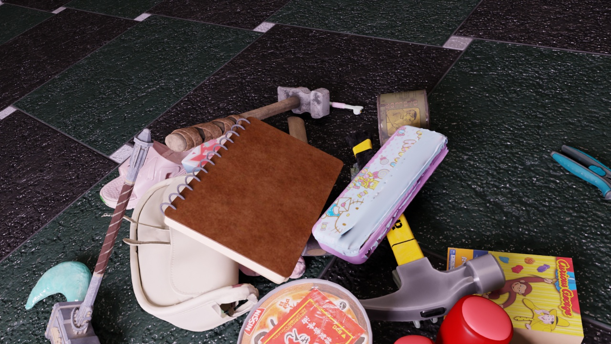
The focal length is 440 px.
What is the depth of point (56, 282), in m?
0.62
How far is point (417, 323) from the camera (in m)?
0.50
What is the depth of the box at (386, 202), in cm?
54.6
